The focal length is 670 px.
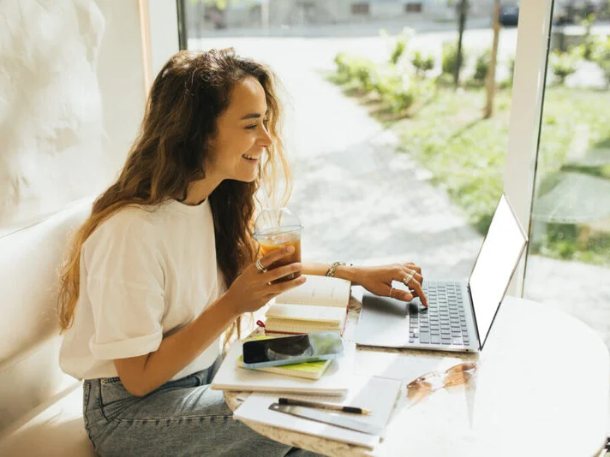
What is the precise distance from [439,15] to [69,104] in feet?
3.94

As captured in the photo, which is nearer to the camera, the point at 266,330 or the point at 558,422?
the point at 558,422

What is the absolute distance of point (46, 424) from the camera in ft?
5.35

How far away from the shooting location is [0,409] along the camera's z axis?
1.64 meters

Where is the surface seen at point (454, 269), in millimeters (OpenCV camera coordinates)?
(542, 147, 2434)

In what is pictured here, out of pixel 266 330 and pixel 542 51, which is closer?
pixel 266 330

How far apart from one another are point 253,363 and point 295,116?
139 cm

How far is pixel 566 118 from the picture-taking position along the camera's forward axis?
2072mm

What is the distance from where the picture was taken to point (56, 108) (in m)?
1.84

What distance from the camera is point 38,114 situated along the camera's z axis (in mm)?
1767

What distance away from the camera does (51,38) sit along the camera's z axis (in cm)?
181

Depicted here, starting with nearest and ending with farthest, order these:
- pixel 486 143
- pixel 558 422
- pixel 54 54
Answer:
pixel 558 422
pixel 54 54
pixel 486 143

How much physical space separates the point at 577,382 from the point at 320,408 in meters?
0.52

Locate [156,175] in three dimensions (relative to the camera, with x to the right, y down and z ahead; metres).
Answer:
(-0.34, -0.12, 1.53)

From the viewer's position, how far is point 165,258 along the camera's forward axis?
1520 millimetres

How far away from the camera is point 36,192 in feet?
5.80

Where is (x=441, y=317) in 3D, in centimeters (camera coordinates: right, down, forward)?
(32, 21, 157)

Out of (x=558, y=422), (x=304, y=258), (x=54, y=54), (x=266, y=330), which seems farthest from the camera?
(x=304, y=258)

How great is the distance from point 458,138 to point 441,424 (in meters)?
1.32

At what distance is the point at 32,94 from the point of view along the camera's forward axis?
174 cm

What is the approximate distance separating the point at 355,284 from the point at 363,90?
917 millimetres

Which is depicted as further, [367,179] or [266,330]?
[367,179]

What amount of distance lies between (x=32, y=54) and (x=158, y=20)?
78 centimetres
